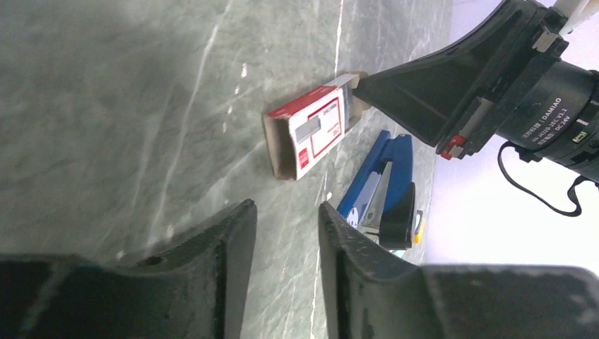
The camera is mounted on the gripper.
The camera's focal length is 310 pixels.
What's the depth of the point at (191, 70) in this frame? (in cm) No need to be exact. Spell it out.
twelve centimetres
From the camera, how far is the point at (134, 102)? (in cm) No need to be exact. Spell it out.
ten centimetres
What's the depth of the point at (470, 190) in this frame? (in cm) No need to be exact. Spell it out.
seventy-six centimetres
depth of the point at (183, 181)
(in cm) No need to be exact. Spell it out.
thirteen centimetres
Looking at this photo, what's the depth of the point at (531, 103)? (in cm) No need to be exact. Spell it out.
eighteen centimetres
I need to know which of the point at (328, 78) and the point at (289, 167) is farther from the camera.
the point at (328, 78)
